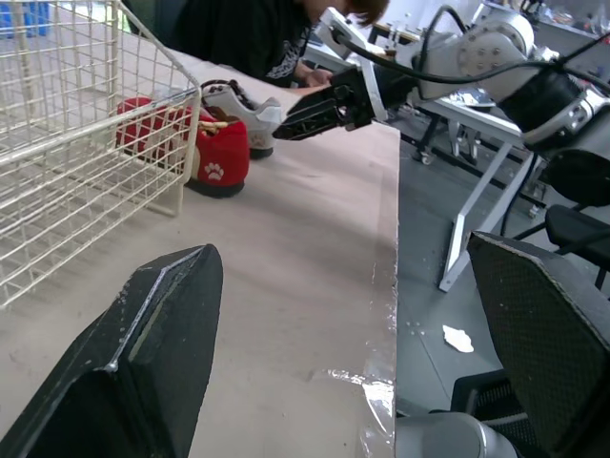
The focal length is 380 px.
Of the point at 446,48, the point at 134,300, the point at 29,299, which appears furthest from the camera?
the point at 446,48

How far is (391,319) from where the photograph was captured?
0.921 feet

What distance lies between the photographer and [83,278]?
0.226 m

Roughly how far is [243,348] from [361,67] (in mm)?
268

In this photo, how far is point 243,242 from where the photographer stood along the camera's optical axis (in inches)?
11.92

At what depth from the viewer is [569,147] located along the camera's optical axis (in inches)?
12.28

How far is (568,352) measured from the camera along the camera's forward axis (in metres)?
0.063

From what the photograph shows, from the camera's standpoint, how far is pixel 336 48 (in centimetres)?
34.0

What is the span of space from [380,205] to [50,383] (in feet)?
1.276

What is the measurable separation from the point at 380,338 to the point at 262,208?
16.0 centimetres

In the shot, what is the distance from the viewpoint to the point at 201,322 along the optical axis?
3.14 inches

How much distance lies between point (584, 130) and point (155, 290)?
1.188 feet

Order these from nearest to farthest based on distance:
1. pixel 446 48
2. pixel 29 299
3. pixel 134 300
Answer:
pixel 134 300 < pixel 29 299 < pixel 446 48

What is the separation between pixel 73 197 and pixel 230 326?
6.38 inches

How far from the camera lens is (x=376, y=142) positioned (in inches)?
23.79

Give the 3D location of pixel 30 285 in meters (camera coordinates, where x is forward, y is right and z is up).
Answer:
(0.208, -0.155, -0.033)

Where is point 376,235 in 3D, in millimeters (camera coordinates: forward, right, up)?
(369, 68, -8)

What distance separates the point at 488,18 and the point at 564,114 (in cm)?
10.3

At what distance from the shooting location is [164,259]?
0.263 ft

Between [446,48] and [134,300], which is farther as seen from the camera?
[446,48]

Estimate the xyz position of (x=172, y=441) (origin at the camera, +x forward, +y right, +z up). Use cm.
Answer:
(6.4, -2.3, -3.7)

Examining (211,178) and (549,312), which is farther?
(211,178)

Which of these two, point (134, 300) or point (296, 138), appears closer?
point (134, 300)
